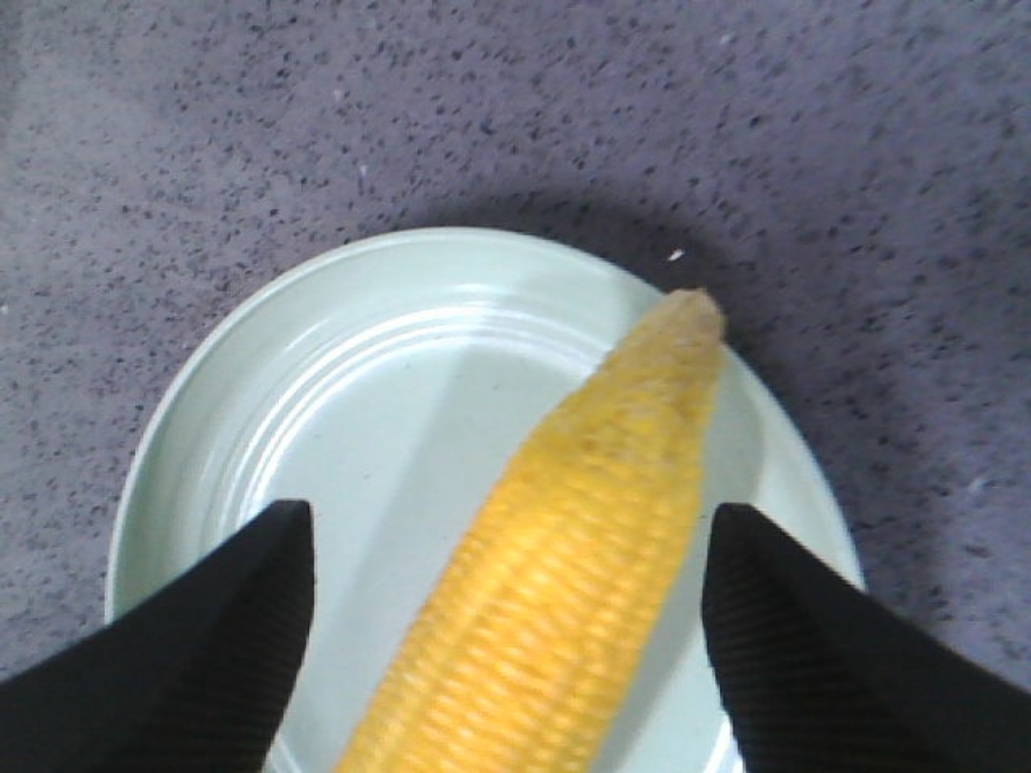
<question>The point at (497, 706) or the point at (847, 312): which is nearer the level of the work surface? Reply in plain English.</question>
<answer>The one that's lower is the point at (847, 312).</answer>
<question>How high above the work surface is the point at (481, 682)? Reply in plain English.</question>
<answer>Relative to the work surface, the height of the point at (481, 682) is 51mm.</answer>
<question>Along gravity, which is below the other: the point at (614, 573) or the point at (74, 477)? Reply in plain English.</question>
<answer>Of the point at (614, 573) and the point at (74, 477), the point at (74, 477) is lower.</answer>
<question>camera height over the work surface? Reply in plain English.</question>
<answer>The lens's height over the work surface is 195mm.</answer>
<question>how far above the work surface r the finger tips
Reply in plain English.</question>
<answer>The fingertips are 81mm off the work surface.</answer>
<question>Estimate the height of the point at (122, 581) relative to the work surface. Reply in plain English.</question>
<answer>Relative to the work surface, the height of the point at (122, 581) is 25mm.</answer>
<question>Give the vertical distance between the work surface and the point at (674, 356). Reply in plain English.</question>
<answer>Measured up from the work surface, the point at (674, 356) is at 43mm.</answer>
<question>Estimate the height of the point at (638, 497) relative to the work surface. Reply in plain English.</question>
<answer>Measured up from the work surface, the point at (638, 497) is at 48mm.</answer>
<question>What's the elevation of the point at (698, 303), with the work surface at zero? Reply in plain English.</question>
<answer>The point at (698, 303) is 37mm above the work surface.</answer>
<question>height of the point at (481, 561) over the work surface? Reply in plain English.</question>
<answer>The point at (481, 561) is 46mm above the work surface.</answer>
